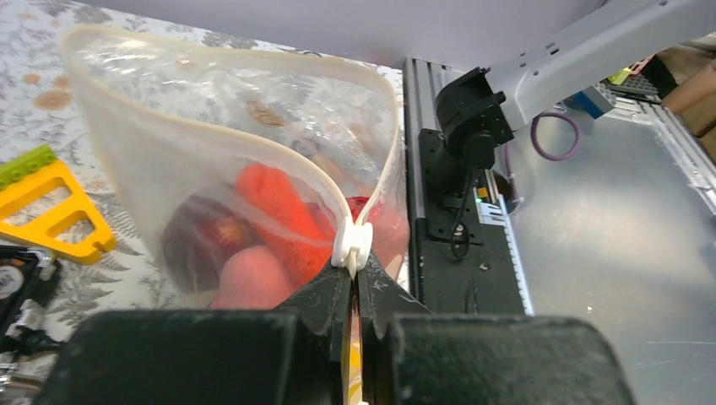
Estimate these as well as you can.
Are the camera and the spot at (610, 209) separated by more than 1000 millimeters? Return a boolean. false
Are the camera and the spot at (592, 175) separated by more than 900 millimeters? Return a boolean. false
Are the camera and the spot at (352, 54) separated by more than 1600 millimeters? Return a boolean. false
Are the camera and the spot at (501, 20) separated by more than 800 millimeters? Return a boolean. false
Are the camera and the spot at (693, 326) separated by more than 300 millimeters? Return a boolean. true
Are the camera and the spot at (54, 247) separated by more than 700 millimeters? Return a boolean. false
